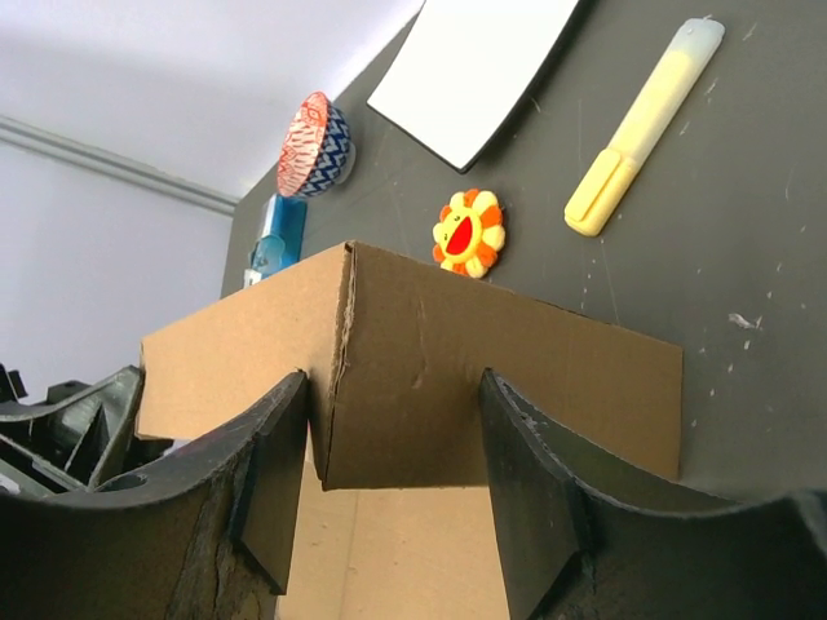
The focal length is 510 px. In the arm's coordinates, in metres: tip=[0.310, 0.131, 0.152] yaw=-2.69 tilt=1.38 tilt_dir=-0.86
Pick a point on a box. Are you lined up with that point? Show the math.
Box: pixel (394, 336)
Where the gripper would land if lowered vertically: (400, 383)
Gap right in the picture ≈ 0.013 m
Gap up in the picture ≈ 0.008 m
Picture right, in the arm's axes = (cos(yaw), sin(yaw)) = (cos(-2.69), sin(-2.69)) = (-0.900, -0.436)
Picture up, in the arm's axes = (-sin(yaw), cos(yaw)) = (0.436, -0.900)
Move = gap right × picture right + gap up × picture up = 0.013 × (-0.900, -0.436) + 0.008 × (0.436, -0.900) = (-0.008, -0.013) m
Goal = tip + move = (0.310, 0.131) + (-0.008, -0.013) = (0.302, 0.118) m
Distance to move = √((-0.008)² + (-0.013)²) = 0.015 m
Lined up (within 0.02 m)? 0.015 < 0.02, so yes
